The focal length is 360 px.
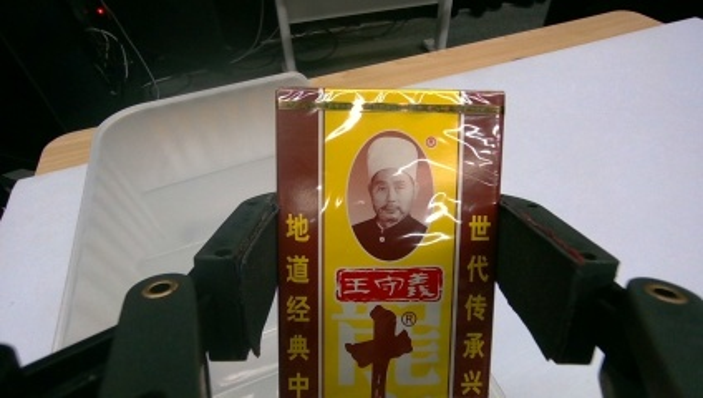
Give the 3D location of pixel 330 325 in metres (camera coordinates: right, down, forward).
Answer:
(-0.006, 0.035, 0.098)

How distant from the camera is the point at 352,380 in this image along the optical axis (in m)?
0.10

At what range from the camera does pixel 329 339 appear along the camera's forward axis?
0.324 ft

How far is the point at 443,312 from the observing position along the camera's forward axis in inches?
3.88

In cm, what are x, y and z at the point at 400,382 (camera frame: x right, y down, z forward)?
(1.4, 5.2, 10.1)

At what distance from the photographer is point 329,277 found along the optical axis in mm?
97

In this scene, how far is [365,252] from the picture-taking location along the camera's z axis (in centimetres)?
9.7

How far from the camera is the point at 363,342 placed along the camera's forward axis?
0.10 meters

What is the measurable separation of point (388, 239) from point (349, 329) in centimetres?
2.7

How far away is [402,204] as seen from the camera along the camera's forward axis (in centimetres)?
9.6

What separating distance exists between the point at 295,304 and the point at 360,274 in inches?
0.76

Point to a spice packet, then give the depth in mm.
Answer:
(390, 241), 97 mm

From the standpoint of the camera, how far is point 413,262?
0.10 meters
